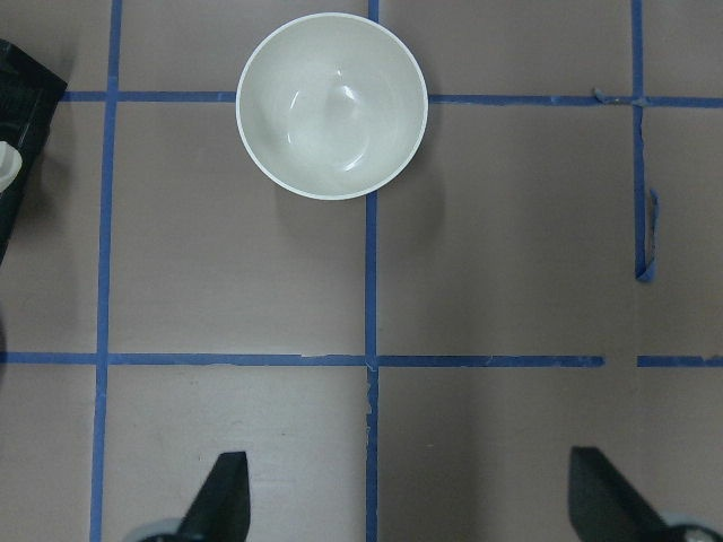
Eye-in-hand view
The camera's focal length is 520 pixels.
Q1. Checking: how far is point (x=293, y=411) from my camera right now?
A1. Estimated at 462mm.

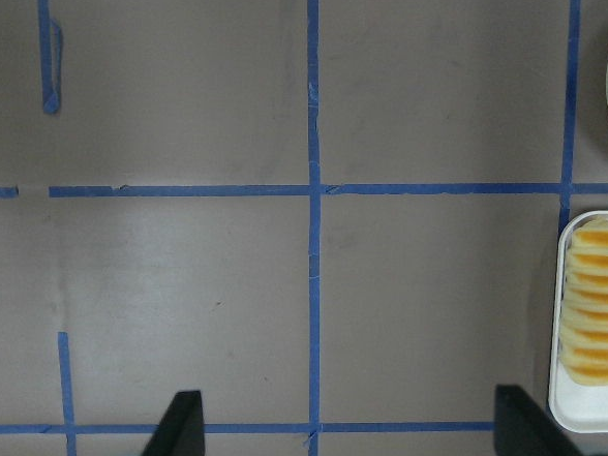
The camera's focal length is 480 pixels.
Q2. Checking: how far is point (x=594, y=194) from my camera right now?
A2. Estimated at 449mm.

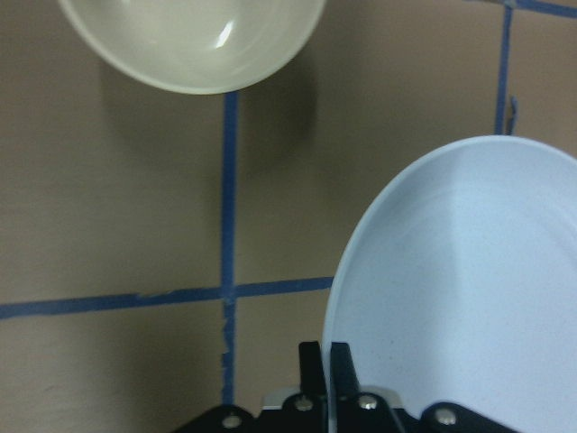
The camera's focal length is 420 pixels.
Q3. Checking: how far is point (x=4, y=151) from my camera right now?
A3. Estimated at 234mm.

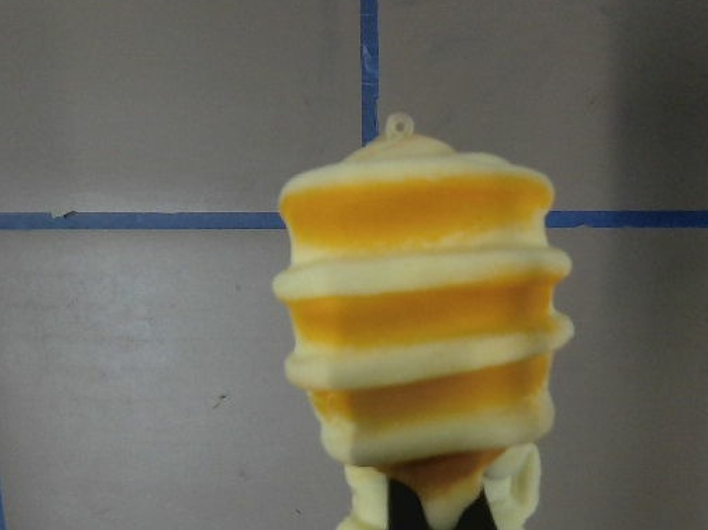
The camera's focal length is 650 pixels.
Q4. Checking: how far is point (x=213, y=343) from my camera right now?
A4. Estimated at 402mm.

